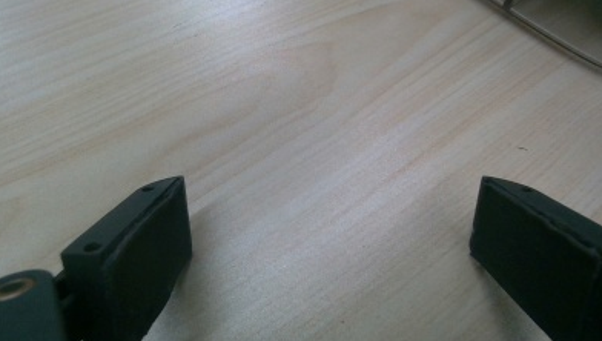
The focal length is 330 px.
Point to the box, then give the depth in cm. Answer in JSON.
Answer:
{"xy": [561, 26], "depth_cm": 15.1}

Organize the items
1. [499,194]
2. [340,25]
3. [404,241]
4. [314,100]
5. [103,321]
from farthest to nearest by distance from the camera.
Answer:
[340,25] > [314,100] > [404,241] > [499,194] > [103,321]

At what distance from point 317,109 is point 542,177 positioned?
0.272 feet

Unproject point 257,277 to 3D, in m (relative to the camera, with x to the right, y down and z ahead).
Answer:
(-0.013, 0.032, 0.099)

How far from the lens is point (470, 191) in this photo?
113 millimetres

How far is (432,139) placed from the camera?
0.404 ft

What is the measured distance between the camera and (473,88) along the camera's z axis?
13.5cm

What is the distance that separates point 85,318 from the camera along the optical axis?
5.9cm

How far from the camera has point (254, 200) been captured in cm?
11.1

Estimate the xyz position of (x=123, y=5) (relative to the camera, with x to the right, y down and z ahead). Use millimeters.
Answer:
(-85, -79, 157)

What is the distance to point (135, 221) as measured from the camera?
0.067 m

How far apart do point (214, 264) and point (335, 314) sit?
0.039 meters

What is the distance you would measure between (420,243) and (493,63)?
8.9 cm

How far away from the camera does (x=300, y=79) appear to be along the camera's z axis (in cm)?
13.6

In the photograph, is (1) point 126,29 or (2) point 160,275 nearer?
(2) point 160,275

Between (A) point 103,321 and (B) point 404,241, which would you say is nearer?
(A) point 103,321

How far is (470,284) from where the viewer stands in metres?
0.099

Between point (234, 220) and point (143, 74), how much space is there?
77 mm
